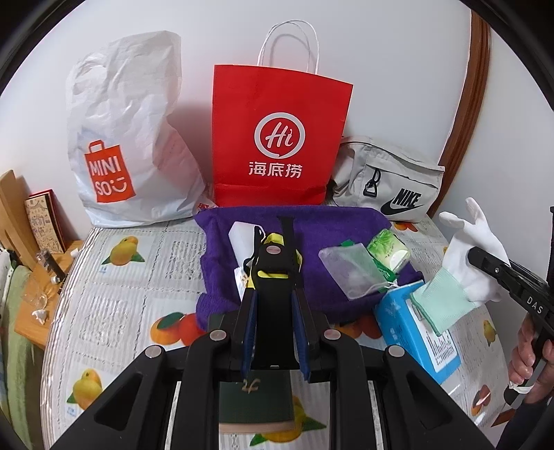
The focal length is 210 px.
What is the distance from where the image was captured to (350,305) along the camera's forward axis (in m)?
0.256

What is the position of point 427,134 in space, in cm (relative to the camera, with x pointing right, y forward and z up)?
(47.5, 46.7, 32.9)

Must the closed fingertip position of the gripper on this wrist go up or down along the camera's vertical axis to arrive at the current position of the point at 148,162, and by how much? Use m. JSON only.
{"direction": "up", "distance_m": 0.141}

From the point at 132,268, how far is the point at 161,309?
9.4cm

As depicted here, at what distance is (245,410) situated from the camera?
13.6 centimetres

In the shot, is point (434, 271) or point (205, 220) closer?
point (205, 220)

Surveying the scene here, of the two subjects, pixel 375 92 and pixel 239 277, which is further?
pixel 375 92

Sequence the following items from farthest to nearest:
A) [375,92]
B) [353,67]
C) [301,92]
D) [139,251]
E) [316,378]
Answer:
[375,92]
[353,67]
[139,251]
[301,92]
[316,378]

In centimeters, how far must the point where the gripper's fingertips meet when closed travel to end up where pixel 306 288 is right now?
18.4

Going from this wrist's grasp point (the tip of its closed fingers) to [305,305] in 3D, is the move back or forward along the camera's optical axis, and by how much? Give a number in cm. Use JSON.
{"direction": "back", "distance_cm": 2.9}

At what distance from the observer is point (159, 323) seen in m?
0.234

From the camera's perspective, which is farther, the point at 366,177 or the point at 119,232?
the point at 366,177

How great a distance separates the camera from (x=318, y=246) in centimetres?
37.1

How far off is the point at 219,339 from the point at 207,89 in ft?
1.466

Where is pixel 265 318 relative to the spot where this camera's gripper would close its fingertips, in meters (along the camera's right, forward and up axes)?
(-0.004, -0.017, -0.009)

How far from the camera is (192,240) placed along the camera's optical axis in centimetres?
34.4

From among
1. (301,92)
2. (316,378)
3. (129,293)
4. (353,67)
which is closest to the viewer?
(316,378)

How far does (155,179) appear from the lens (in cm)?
26.8

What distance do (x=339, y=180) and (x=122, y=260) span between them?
44.5cm

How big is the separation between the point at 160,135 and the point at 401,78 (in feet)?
1.847

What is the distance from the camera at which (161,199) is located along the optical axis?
30.7 centimetres

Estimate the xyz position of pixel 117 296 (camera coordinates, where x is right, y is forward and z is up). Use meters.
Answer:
(-0.228, 0.243, -0.083)

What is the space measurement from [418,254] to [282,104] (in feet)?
1.383

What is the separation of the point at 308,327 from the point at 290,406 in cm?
12.5

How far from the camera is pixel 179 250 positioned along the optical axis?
0.325 m

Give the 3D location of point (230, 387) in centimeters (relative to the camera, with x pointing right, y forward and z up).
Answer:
(-3.7, 14.9, -12.7)

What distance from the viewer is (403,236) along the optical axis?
0.448 meters
